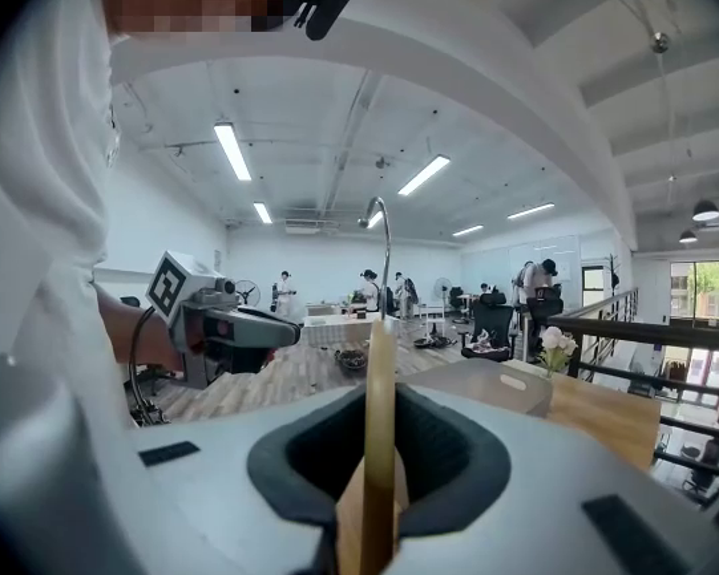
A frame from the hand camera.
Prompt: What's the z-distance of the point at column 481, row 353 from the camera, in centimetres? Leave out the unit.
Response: 177.4

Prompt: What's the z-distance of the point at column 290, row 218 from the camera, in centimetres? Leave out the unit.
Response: 526.6

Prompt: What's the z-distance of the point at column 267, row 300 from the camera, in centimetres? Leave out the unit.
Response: 532.6

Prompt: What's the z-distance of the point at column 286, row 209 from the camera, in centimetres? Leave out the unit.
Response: 509.9

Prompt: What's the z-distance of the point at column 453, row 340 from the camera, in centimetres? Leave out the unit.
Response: 375.9

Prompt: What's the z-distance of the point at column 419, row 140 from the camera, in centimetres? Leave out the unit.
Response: 276.5

